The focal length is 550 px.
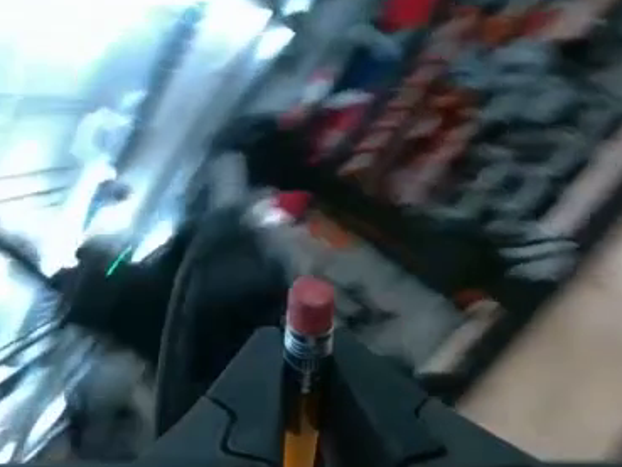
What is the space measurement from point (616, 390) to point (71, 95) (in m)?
3.77

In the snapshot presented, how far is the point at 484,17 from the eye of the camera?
6.970 ft

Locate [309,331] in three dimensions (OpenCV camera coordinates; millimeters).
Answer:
(-1, 16, 88)

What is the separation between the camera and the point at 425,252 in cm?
68.3

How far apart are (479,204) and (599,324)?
1685 millimetres

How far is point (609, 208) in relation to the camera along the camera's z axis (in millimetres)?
666

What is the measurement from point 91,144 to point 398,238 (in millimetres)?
3814

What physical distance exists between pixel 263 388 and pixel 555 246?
678mm

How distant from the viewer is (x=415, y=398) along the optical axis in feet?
0.25

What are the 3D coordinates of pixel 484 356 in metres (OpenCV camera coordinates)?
(0.212, 0.153, 0.699)

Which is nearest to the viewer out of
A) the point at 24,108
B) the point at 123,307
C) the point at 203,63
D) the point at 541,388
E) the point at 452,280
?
the point at 123,307

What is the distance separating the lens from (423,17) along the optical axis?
217.4 centimetres

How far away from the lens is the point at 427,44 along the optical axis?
2.18 m

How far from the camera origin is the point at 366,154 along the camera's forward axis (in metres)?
2.31

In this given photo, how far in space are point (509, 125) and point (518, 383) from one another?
5.616ft

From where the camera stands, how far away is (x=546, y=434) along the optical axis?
518 millimetres

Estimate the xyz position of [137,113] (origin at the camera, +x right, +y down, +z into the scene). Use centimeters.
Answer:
(-135.9, -93.4, 416.1)

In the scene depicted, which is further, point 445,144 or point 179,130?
point 179,130

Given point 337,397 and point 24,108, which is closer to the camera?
point 337,397

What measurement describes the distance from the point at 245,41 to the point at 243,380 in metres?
4.85

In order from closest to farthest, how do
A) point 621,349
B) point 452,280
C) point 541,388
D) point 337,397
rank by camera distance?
1. point 337,397
2. point 621,349
3. point 541,388
4. point 452,280

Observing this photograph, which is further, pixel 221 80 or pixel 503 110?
pixel 221 80

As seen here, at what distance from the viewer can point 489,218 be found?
2.19 metres
